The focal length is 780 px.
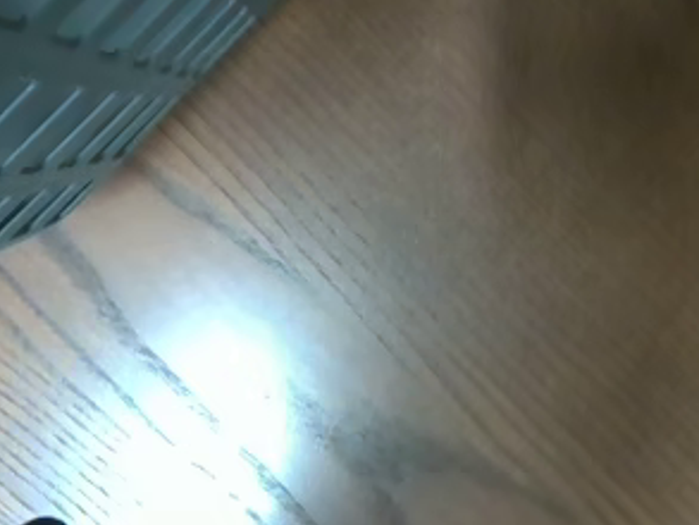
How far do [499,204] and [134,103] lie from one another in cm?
13.8

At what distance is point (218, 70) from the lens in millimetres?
302

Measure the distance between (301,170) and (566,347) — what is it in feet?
0.412

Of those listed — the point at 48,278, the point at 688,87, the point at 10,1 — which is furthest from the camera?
the point at 48,278

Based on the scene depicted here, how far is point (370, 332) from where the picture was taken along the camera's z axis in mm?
309

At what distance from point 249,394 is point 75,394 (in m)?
0.069

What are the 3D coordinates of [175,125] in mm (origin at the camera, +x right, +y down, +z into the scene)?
(-65, -52, 305)

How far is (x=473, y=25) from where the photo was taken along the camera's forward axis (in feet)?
0.961

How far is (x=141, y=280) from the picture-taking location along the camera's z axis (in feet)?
1.027

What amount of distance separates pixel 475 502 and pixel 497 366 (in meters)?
0.058

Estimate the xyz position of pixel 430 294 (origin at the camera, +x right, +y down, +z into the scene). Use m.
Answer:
(0.033, 0.013, 0.305)

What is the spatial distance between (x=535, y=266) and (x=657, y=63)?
9.1cm

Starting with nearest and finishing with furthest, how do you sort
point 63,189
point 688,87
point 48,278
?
point 63,189, point 688,87, point 48,278

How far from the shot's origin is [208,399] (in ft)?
1.038

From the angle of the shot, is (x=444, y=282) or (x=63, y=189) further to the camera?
(x=444, y=282)

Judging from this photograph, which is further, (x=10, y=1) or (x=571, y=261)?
(x=571, y=261)

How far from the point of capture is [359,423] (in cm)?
31.3

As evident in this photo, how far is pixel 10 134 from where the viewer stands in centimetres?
17.9

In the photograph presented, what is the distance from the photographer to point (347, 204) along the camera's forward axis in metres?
0.304

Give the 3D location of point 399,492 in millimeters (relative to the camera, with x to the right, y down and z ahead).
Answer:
(21, 95, 315)

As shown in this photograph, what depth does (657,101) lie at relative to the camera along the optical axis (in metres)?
0.291

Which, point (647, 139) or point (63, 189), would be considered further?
point (647, 139)

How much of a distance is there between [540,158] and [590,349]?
0.260 ft
